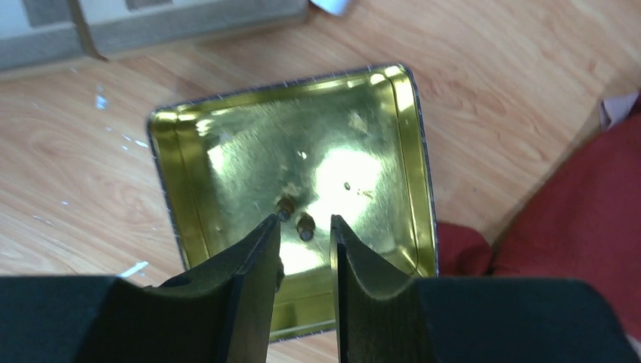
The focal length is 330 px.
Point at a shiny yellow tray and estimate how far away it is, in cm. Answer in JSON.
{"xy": [312, 141], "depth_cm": 25.3}
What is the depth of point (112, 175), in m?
0.253
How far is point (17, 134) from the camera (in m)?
0.244
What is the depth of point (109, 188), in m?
0.255
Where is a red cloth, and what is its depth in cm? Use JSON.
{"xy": [573, 237], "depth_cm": 23.5}
